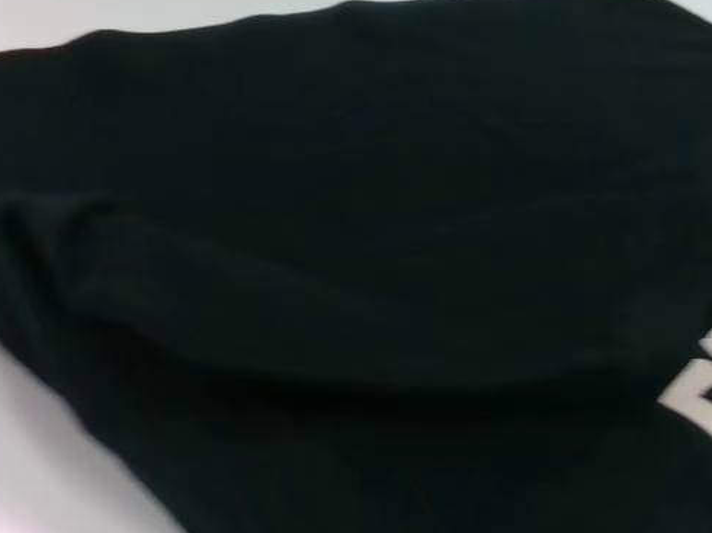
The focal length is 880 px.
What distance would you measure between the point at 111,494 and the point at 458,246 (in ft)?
0.532

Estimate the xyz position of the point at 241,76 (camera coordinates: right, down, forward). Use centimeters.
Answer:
(-5.6, -9.3, 43.6)

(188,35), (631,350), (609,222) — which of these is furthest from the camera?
(188,35)

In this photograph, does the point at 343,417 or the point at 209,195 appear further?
the point at 209,195

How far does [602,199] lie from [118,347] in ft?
0.709

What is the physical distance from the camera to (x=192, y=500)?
0.760ft

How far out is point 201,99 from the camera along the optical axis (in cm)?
41.2

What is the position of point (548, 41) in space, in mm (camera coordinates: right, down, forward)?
(114, -134, 524)

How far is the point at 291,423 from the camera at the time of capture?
25.7 centimetres

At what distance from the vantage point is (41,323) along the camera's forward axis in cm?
27.4

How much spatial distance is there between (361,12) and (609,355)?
0.977 feet

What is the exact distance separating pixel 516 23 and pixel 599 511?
36.4cm

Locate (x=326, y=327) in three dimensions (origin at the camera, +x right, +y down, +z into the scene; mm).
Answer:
(-10, 20, 285)

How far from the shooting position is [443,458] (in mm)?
257

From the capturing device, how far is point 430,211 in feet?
1.186

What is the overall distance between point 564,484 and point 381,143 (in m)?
0.197

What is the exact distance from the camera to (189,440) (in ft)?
0.811

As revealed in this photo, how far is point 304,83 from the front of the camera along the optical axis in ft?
1.443

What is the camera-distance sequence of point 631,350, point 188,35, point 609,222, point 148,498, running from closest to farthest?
point 148,498 < point 631,350 < point 609,222 < point 188,35

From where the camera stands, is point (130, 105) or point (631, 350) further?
point (130, 105)

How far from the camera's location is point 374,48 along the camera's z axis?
48.4cm

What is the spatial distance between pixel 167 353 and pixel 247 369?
2.4 cm

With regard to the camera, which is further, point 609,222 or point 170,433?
point 609,222
